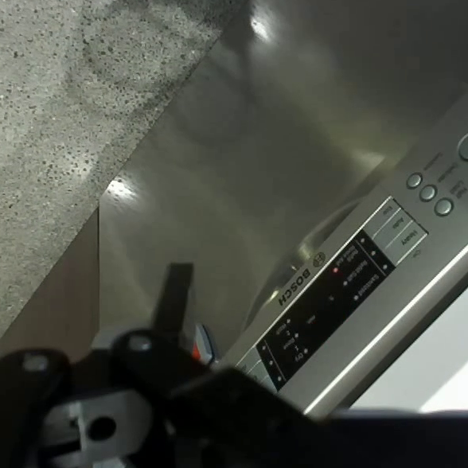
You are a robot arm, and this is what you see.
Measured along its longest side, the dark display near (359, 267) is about 11.8 cm.
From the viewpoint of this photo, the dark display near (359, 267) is 39.6 cm away.
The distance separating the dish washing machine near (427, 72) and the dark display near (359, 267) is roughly 18.4 cm.
